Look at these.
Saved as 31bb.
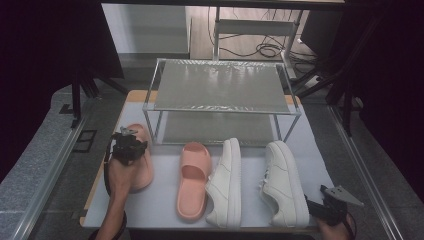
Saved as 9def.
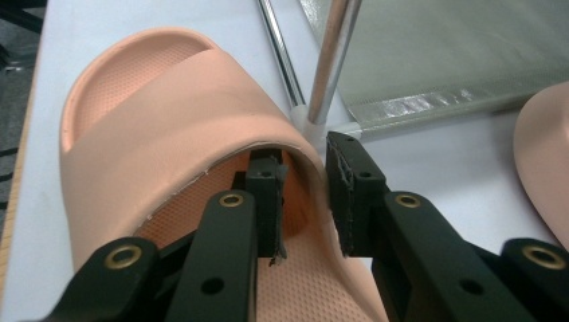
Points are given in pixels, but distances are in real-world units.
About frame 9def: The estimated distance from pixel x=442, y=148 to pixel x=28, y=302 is 23 cm.
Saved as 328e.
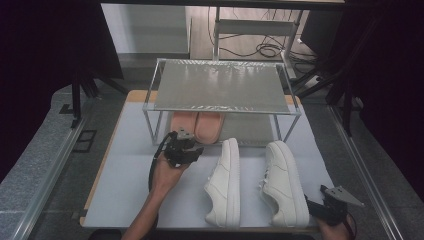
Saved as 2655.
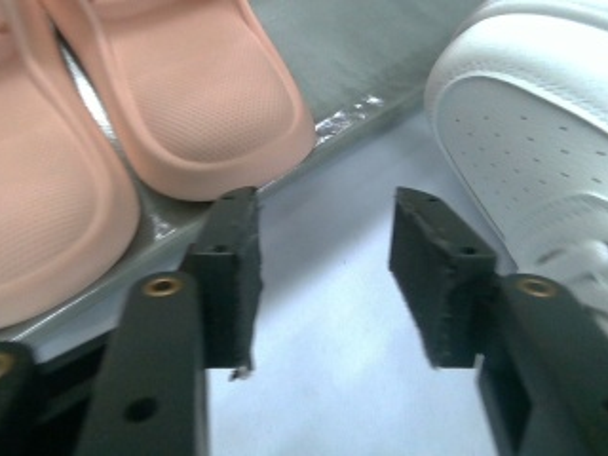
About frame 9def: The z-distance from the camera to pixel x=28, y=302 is 13 cm.
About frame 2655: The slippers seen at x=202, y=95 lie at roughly 19 cm from the camera.
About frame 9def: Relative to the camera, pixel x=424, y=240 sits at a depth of 6 cm.
